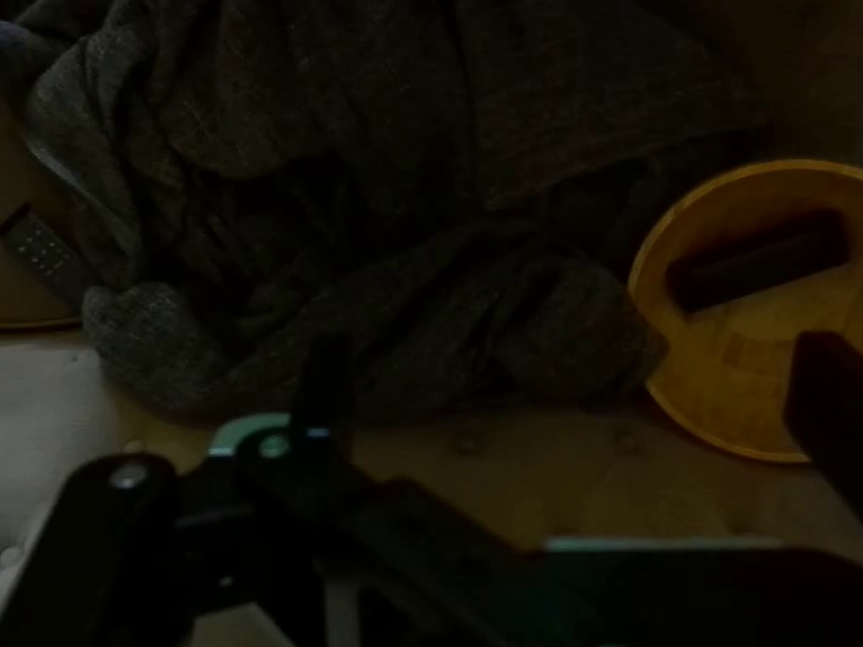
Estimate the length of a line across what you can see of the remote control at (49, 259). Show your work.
Physical span ≈ 10.4 cm
Edges: (6, 218), (84, 293)
Span in pixels = √((84 − 6)² + (293 − 218)²) = 108 px
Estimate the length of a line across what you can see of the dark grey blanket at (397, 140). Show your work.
Physical span ≈ 68.9 cm
Edges: (25, 140), (763, 140)
Span in pixels = 763 − 25 = 738 px
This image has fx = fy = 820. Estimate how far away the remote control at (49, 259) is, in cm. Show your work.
Distance from the camera = focal length × physical span ÷ span in pixels = 820 × 10.4 ÷ 108 = 79.0 cm
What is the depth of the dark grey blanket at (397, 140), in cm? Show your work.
Distance from the camera = focal length × physical span ÷ span in pixels = 820 × 68.9 ÷ 738 = 76.6 cm
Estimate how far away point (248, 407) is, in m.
0.753
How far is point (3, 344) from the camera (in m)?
0.877
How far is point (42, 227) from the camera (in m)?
0.811
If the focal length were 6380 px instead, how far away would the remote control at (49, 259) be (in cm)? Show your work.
Distance from the camera = focal length × physical span ÷ span in pixels = 6380 × 10.4 ÷ 108 = 614.4 cm
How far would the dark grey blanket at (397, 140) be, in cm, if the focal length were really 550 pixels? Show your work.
Distance from the camera = focal length × physical span ÷ span in pixels = 550 × 68.9 ÷ 738 = 51.3 cm
